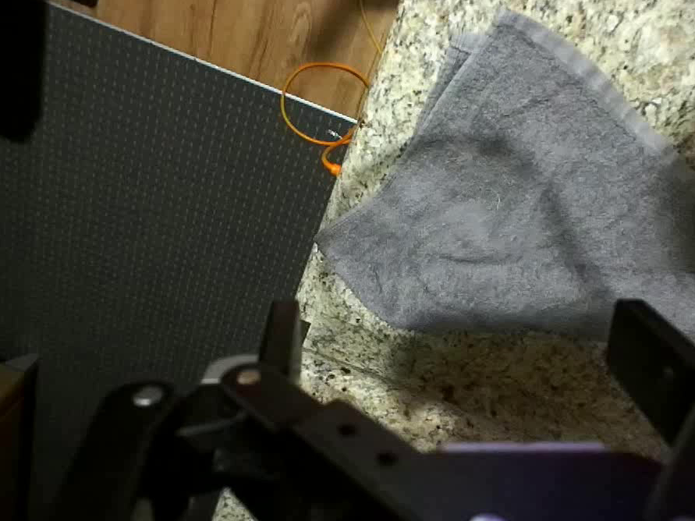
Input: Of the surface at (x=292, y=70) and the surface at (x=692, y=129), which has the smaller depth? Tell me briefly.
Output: The surface at (x=692, y=129) is nearer the lens.
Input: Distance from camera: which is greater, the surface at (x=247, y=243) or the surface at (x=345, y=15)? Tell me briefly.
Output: The surface at (x=247, y=243) is the more distant one.
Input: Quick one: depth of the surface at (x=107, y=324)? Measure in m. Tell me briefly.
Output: It's roughly 1.84 m from the lens.
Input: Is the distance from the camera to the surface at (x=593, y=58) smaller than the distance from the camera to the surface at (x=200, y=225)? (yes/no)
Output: yes
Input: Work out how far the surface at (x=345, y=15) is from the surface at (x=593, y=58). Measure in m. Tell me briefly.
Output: Around 0.92 m, point to point.
